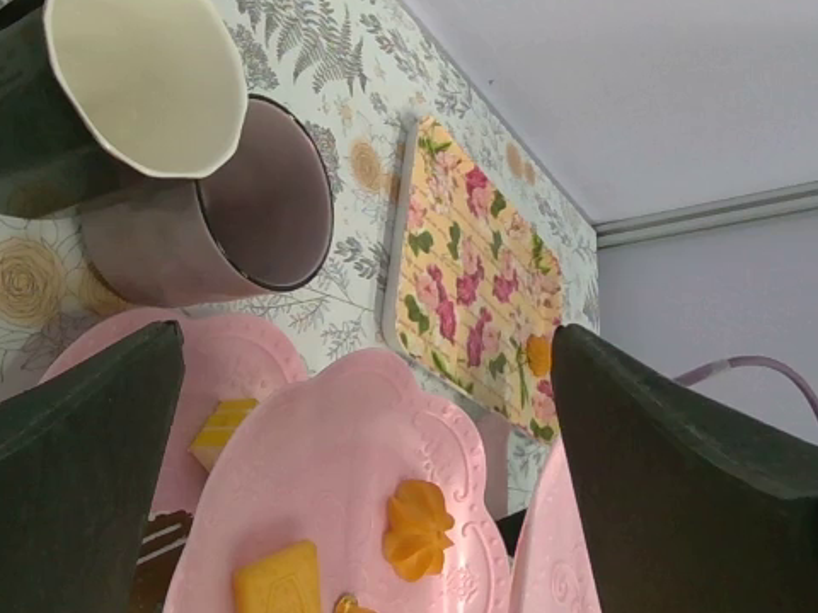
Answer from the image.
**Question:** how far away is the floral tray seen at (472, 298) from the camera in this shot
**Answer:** That's 64.1cm.

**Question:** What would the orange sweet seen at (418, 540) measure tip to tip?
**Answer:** I'd put the orange sweet seen at (418, 540) at 4.2cm.

